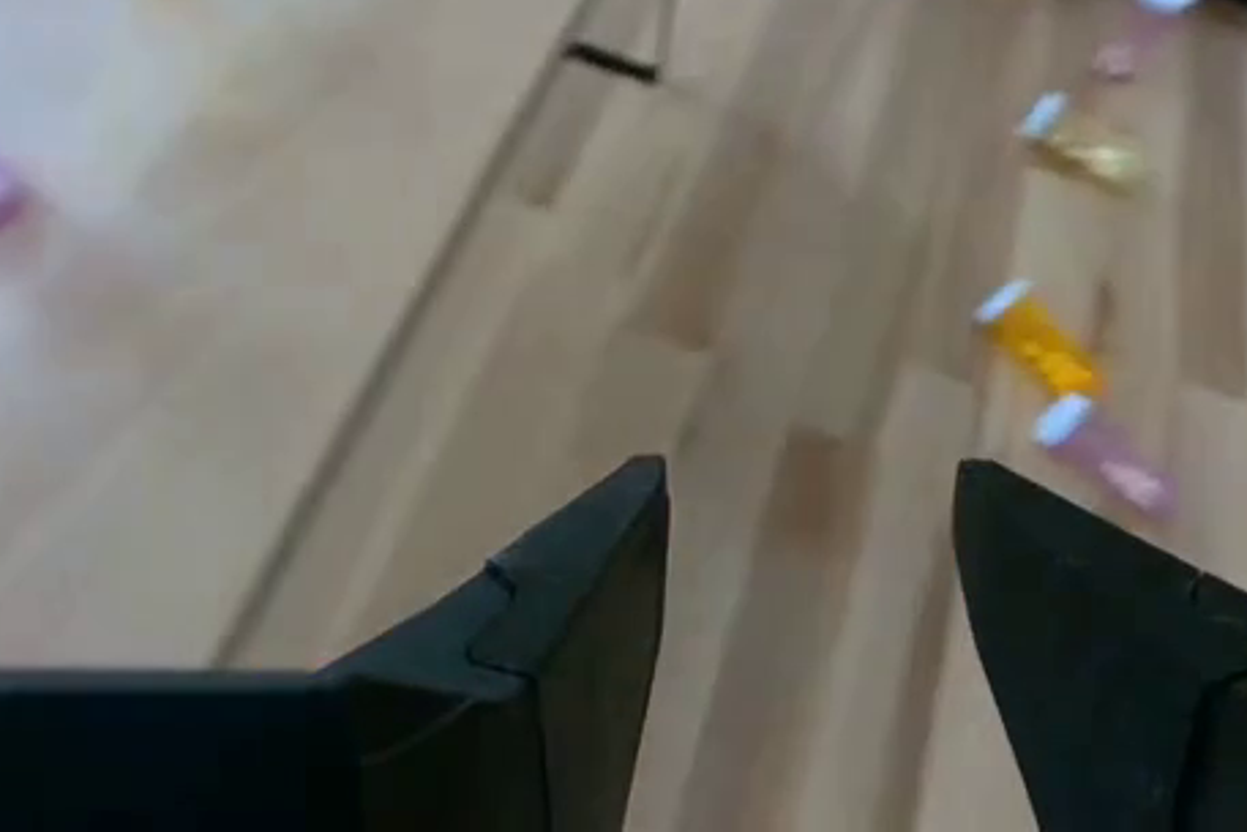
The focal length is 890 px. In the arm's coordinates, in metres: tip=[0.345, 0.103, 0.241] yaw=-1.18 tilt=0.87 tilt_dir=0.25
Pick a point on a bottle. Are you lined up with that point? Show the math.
Bottle: at (1010, 315)
Going straight down, the gripper lands at: (666, 730)
Gap right in the image ≈ 0.154 m
Gap up in the image ≈ 0.184 m
Image right, in the arm's axes = (cos(yaw), sin(yaw)) = (cos(-1.18), sin(-1.18)) = (0.381, -0.925)
Image up, in the arm's axes = (-sin(yaw), cos(yaw)) = (0.925, 0.381)
Move = gap right × image right + gap up × image up = 0.154 × (0.381, -0.925) + 0.184 × (0.925, 0.381) = (0.229, -0.072) m
Goal = tip + move = (0.345, 0.103) + (0.229, -0.072) = (0.574, 0.031) m
Length of the move = √(0.229² + (-0.072)²) = 0.240 m
Lined up (within 0.02 m)? 0.240 ≥ 0.02, so no
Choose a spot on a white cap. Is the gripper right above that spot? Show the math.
White cap: at (1060, 421)
Going straight down, the gripper lands at: (666, 730)
Gap right in the image ≈ 0.171 m
Gap up in the image ≈ 0.133 m
Image right, in the arm's axes = (cos(yaw), sin(yaw)) = (cos(-1.18), sin(-1.18)) = (0.381, -0.925)
Image up, in the arm's axes = (-sin(yaw), cos(yaw)) = (0.925, 0.381)
Move = gap right × image right + gap up × image up = 0.171 × (0.381, -0.925) + 0.133 × (0.925, 0.381) = (0.188, -0.108) m
Goal = tip + move = (0.345, 0.103) + (0.188, -0.108) = (0.533, -0.005) m
Length of the move = √(0.188² + (-0.108)²) = 0.217 m
Lined up (within 0.02 m)? 0.217 ≥ 0.02, so no
